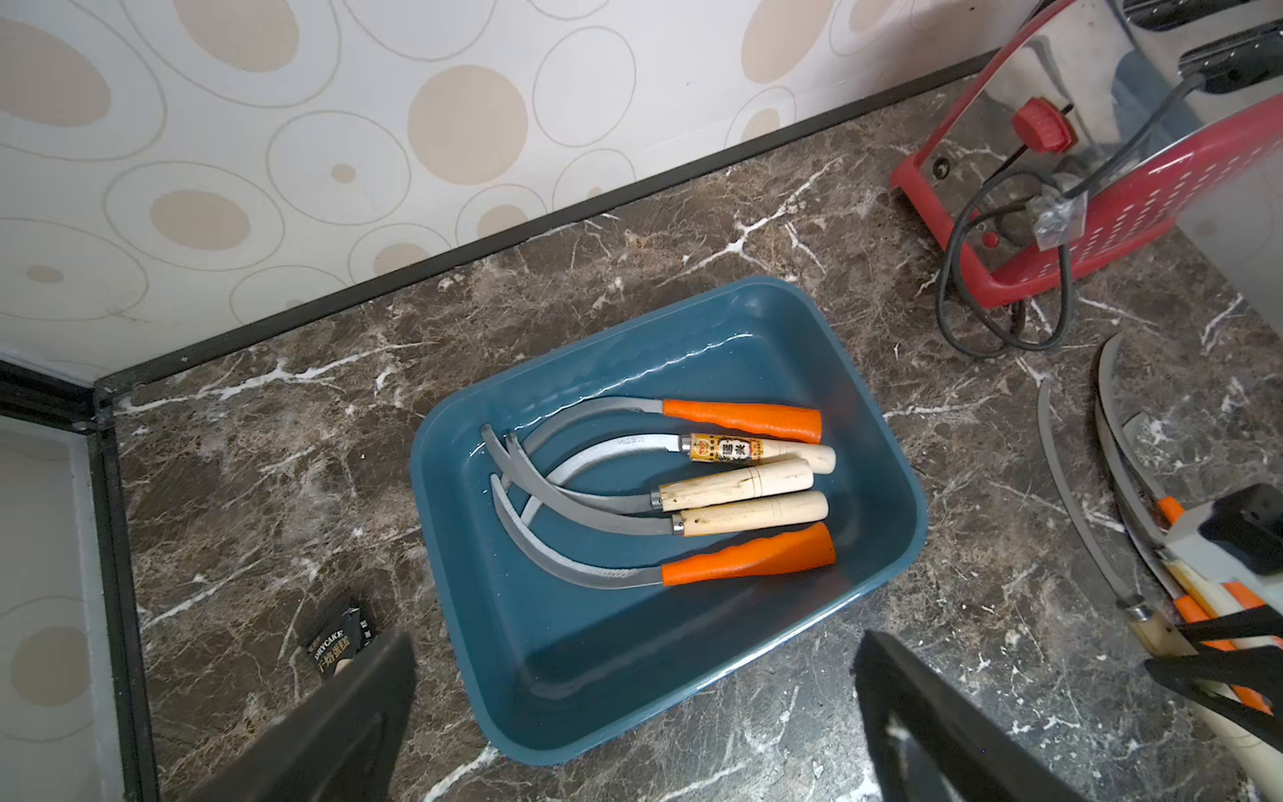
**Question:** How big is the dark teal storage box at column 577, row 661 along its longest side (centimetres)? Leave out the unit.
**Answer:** 35.1

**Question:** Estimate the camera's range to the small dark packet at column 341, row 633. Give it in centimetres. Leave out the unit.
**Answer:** 33.9

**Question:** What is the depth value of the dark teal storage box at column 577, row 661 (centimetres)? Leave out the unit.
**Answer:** 35.3

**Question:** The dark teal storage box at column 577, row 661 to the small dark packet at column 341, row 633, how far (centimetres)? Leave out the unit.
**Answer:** 17.9

